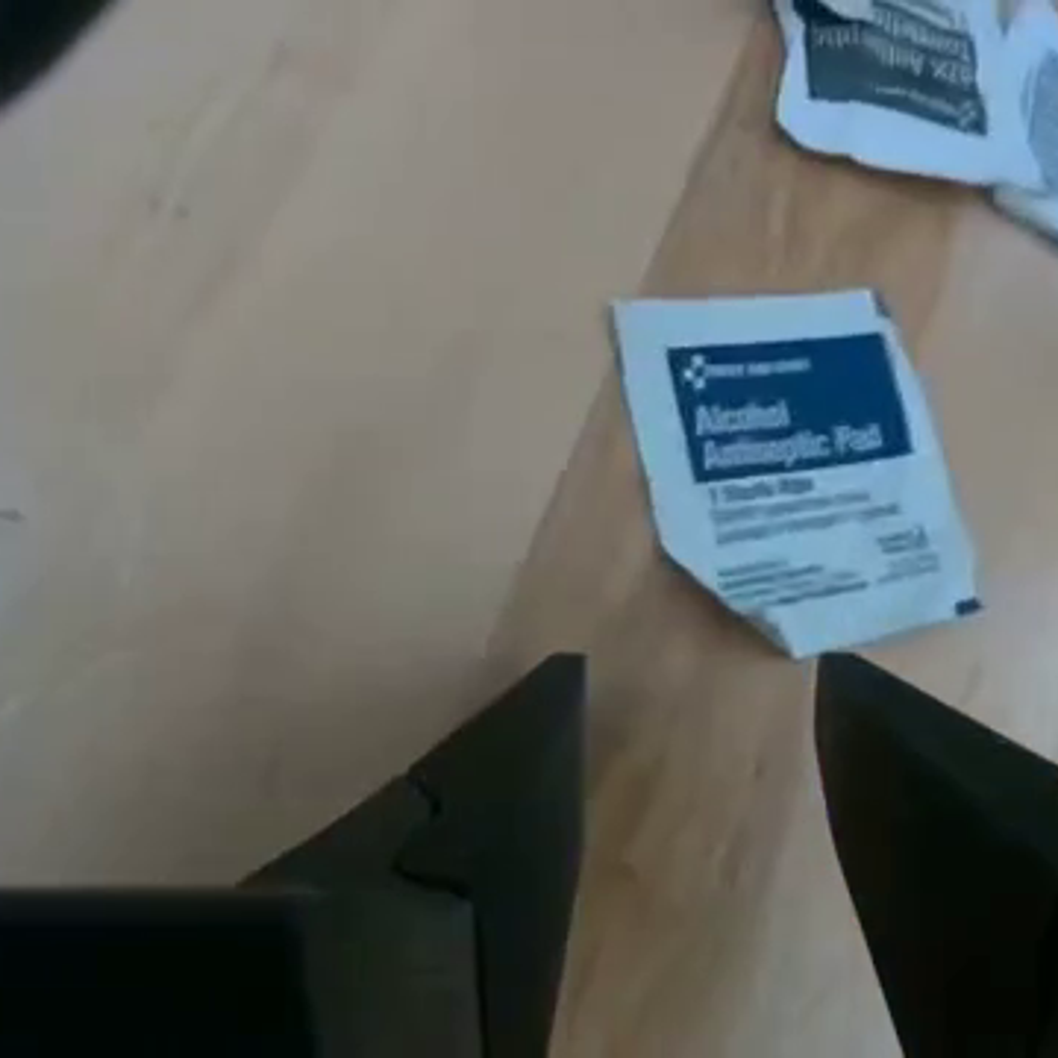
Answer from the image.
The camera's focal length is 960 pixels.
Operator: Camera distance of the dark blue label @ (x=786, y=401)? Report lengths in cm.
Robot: About 13.3cm.
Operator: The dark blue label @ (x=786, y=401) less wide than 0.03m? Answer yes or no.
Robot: Yes.
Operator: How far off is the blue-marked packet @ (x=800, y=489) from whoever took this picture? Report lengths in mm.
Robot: About 132mm.
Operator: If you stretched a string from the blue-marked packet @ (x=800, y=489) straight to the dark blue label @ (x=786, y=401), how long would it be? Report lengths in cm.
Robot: About 1.3cm.
